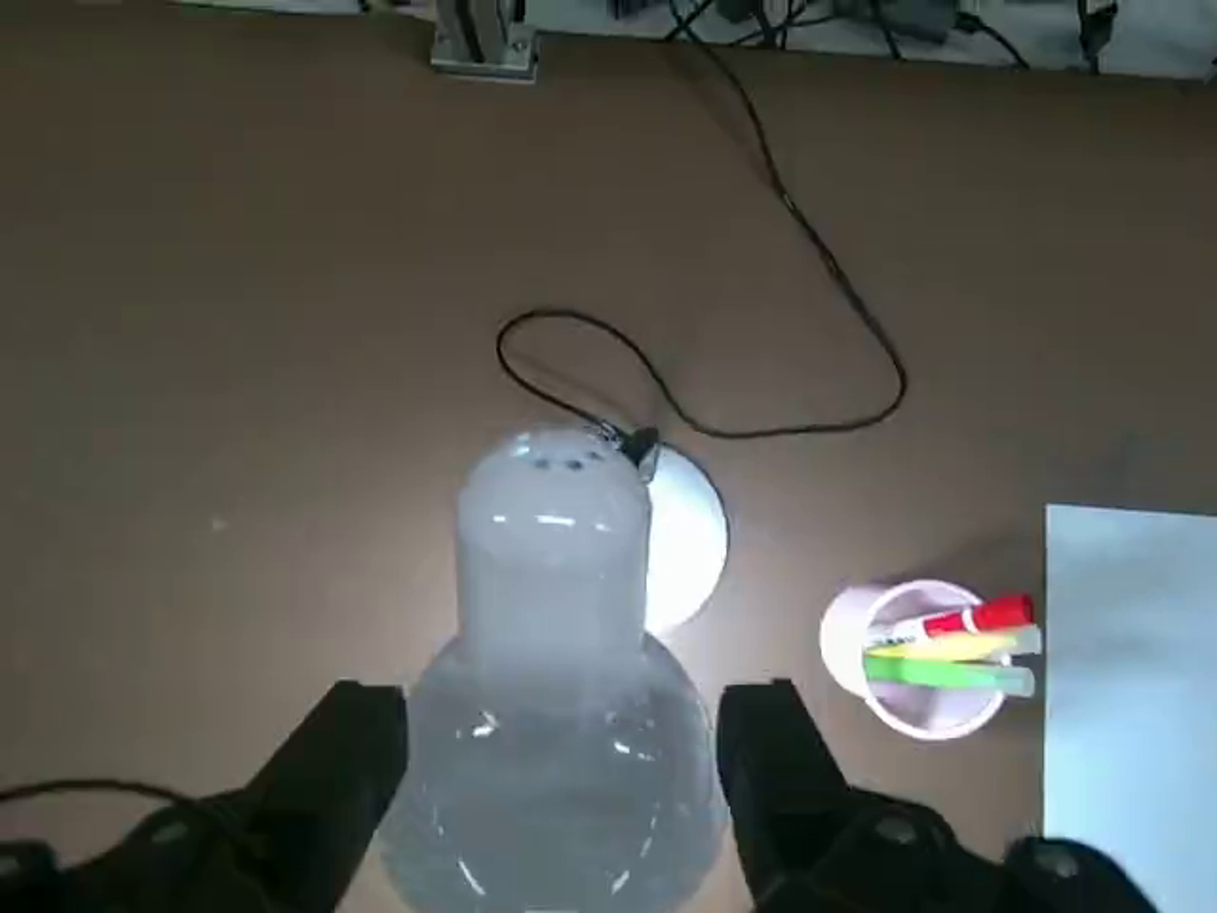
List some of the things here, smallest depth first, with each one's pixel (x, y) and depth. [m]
red marker: [1012, 611], 0.393 m
green marker: [1012, 681], 0.398 m
yellow marker: [953, 647], 0.430 m
white pen cup: [917, 712], 0.455 m
light blue paper sheet: [1130, 754], 0.498 m
metal bracket: [474, 38], 0.539 m

